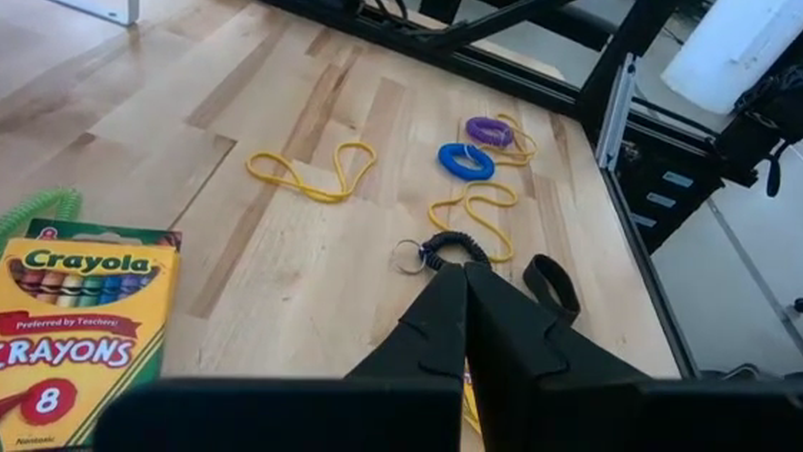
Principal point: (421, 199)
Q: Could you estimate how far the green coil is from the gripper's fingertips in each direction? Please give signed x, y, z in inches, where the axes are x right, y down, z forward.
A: [-8.5, -0.8, 6.0]
